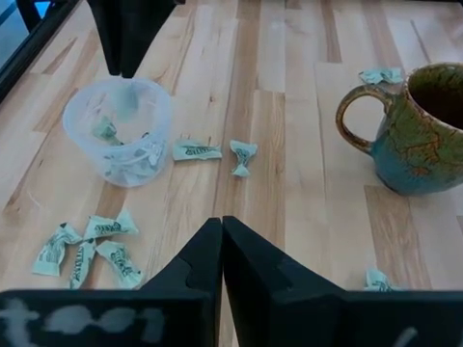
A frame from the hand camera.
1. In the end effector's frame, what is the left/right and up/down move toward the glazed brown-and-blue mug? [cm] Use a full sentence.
Lining up the fingers on the glazed brown-and-blue mug means moving them 18.4 cm right and 0.8 cm up.
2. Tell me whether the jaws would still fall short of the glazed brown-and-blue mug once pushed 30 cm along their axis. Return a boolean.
False
